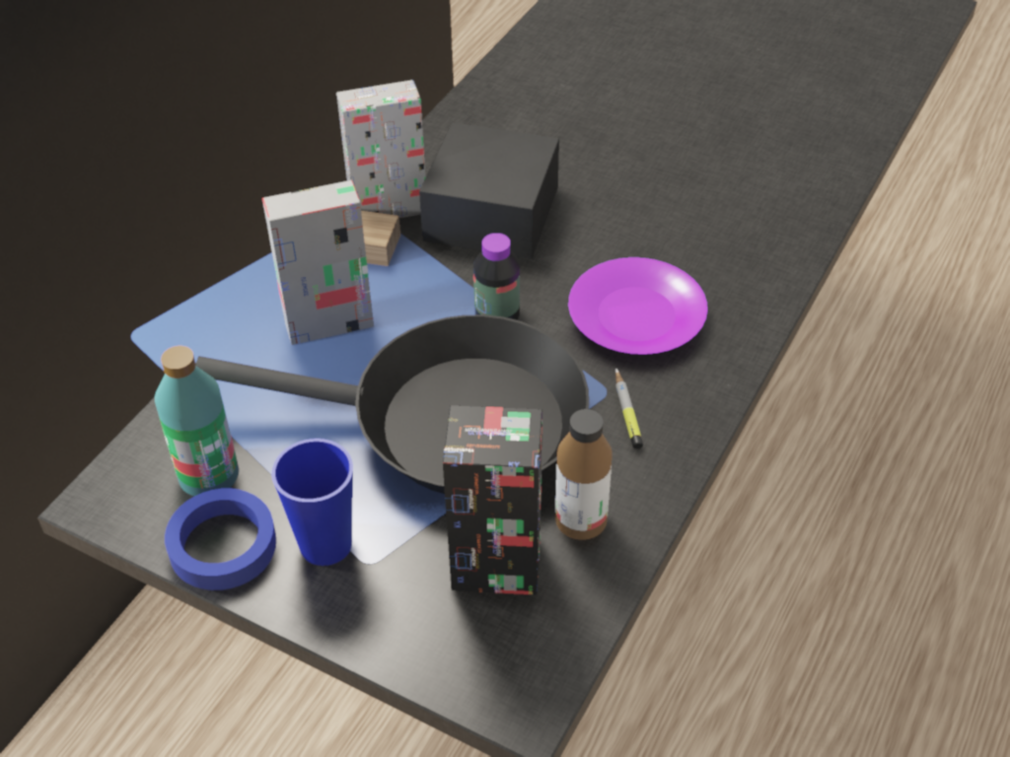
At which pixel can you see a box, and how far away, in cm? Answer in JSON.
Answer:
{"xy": [384, 147], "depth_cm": 155.9}

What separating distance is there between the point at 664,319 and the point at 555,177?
25.4 cm

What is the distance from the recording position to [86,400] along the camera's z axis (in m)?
1.91

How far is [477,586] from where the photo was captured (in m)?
1.27

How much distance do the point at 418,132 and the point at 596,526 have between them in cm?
53.2

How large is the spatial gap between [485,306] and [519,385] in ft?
0.34

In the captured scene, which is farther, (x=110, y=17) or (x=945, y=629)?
(x=945, y=629)

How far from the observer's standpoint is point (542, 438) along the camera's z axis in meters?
1.40

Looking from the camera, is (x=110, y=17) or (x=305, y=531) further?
(x=110, y=17)

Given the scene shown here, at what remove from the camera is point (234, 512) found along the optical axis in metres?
1.33

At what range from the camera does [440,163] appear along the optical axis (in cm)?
159.2

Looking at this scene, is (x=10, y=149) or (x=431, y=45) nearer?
(x=10, y=149)

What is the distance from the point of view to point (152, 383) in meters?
2.04

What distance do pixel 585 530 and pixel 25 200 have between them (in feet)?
2.76

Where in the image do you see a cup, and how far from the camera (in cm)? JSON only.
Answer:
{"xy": [317, 479], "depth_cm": 128.4}

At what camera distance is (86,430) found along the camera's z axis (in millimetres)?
1934

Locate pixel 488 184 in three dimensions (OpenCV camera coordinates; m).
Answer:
(-0.019, -0.225, 1.564)

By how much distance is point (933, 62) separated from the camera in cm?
185.9

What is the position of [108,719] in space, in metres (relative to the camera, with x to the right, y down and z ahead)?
(-0.609, 0.523, 2.066)
